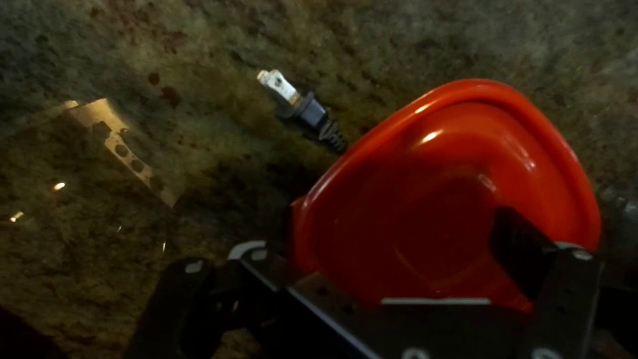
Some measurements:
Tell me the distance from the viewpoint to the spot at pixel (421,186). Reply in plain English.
Depth: 7.9 inches.

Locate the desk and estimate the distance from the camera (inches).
(209,54), 6.9 inches

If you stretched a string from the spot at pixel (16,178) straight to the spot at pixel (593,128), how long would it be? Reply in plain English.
Best guess: 12.3 inches.

